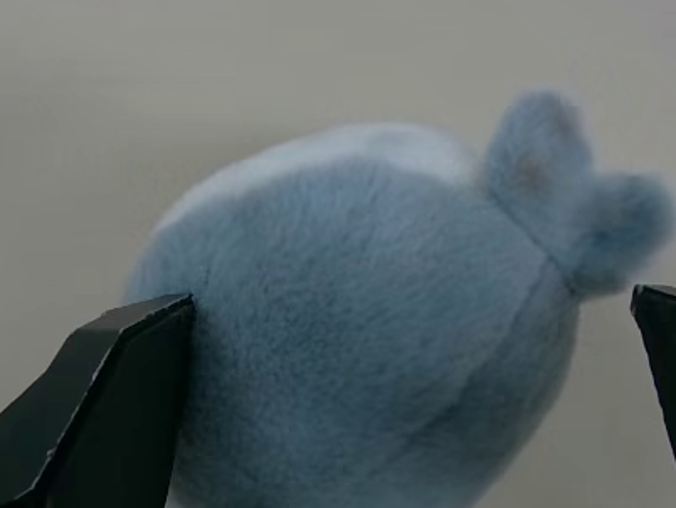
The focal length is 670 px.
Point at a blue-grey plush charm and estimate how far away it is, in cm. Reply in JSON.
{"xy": [360, 343], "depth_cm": 9.0}
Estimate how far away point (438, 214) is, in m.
0.093
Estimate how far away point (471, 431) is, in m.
0.092
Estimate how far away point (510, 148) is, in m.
0.099
